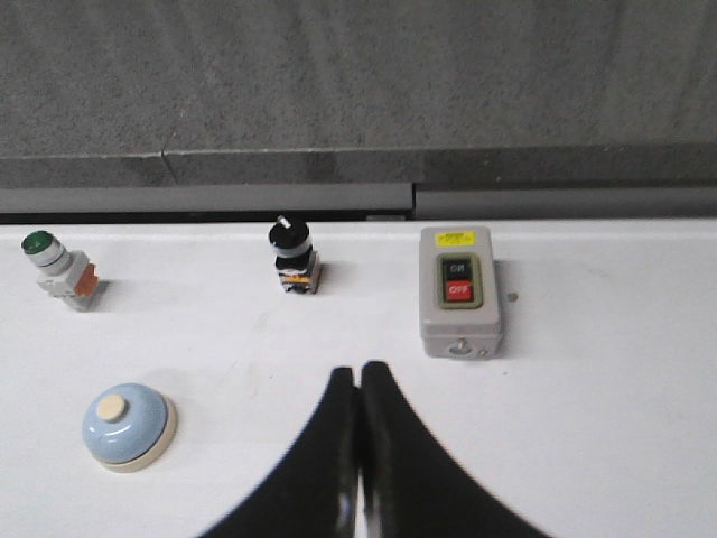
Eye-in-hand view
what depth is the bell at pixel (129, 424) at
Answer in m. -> 0.382 m
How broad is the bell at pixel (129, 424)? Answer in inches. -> 2.5 in
